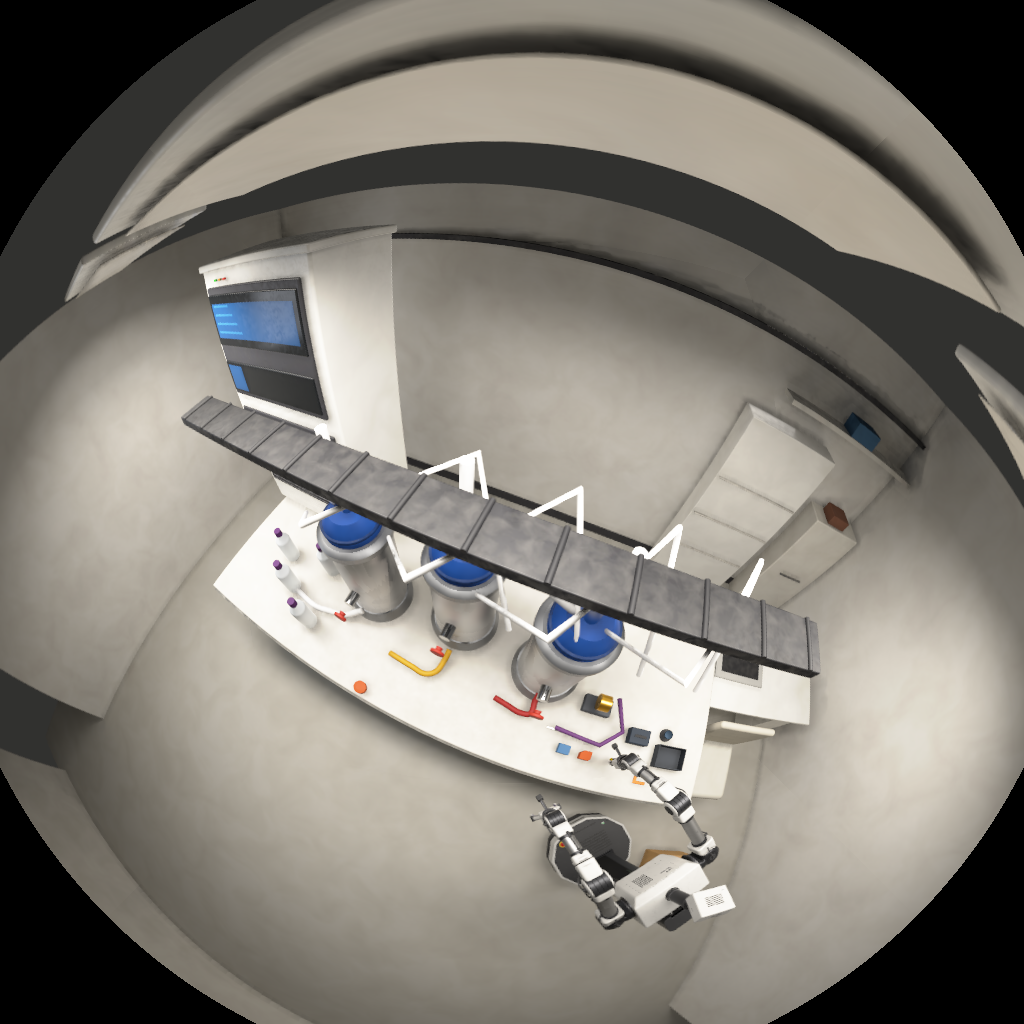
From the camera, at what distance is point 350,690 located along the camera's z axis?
150.6 centimetres

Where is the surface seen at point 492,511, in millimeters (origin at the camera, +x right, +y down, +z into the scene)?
(-42, -1, 742)

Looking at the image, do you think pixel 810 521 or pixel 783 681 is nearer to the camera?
pixel 783 681

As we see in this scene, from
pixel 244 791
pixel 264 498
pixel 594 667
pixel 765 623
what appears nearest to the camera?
pixel 765 623

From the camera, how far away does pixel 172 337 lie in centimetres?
155.8

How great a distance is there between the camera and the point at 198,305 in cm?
165.3

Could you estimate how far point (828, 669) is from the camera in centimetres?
177.2

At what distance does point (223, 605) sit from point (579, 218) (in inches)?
165.01

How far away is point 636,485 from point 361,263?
259.6 cm

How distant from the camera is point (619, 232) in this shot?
151.1 cm

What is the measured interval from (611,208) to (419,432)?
266.9 cm

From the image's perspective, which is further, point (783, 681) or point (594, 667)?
point (783, 681)

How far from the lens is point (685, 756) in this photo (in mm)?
1424

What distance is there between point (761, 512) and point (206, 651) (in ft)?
16.006

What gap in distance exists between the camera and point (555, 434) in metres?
2.808

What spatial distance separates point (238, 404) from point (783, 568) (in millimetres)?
5497

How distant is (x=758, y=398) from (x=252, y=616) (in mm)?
3609

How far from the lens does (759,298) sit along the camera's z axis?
4.684ft

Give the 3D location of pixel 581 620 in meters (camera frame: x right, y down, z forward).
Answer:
(0.237, 0.369, 1.119)

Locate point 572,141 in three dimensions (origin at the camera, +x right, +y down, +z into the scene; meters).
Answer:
(0.075, -0.459, 0.244)

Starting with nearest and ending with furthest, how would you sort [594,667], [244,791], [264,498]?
[594,667], [244,791], [264,498]

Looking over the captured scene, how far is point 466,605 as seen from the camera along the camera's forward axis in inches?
52.47

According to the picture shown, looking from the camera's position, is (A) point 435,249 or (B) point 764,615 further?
(A) point 435,249
